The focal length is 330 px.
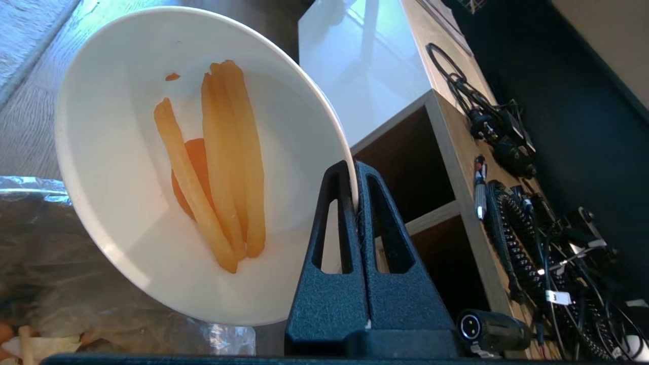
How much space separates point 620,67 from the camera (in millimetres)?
646

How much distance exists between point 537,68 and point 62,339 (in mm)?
1000

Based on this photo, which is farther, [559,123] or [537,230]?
[559,123]

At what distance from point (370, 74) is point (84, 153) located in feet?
1.848

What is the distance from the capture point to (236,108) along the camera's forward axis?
149 millimetres

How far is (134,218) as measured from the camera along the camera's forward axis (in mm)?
151

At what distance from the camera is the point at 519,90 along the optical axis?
80.8 centimetres

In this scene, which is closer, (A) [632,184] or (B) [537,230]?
(B) [537,230]

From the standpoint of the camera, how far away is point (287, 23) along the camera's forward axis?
4.351 ft

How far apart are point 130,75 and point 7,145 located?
1.677ft

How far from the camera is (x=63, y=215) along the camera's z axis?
20.9 cm

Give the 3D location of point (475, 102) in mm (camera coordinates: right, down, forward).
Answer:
(236, -129, 512)

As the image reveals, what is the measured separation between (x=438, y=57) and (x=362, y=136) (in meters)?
0.184

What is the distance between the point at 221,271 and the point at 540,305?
0.305 m

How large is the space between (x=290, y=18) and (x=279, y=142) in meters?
1.383

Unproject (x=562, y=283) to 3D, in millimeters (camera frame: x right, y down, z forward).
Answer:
(273, 115, 373)

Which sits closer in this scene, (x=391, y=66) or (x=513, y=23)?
(x=391, y=66)

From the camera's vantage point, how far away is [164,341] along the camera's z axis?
263 mm

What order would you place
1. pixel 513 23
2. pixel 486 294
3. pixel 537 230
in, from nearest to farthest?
pixel 486 294, pixel 537 230, pixel 513 23

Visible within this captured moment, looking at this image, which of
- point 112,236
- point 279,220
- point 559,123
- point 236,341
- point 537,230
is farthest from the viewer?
point 559,123

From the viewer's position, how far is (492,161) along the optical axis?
0.468 m

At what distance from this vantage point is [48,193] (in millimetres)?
199

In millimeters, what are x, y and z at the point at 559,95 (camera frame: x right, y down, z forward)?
(527, -201, 727)
